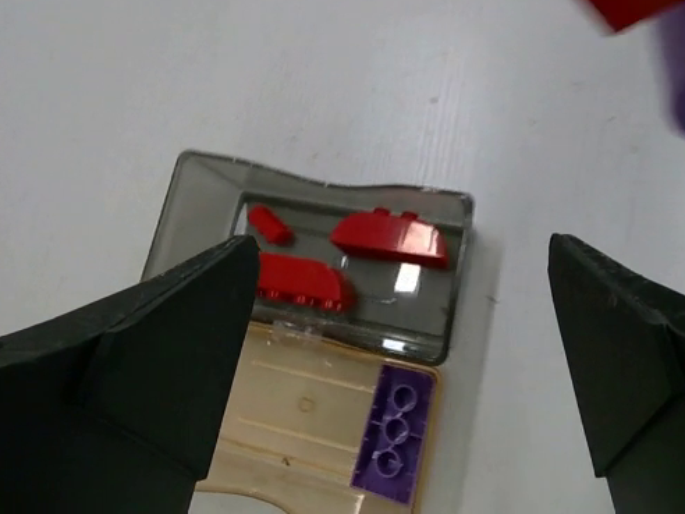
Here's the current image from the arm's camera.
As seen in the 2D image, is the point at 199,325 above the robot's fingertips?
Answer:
no
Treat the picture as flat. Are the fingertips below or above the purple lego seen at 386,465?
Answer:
above
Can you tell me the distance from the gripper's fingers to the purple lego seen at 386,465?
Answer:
roughly 6.8 in
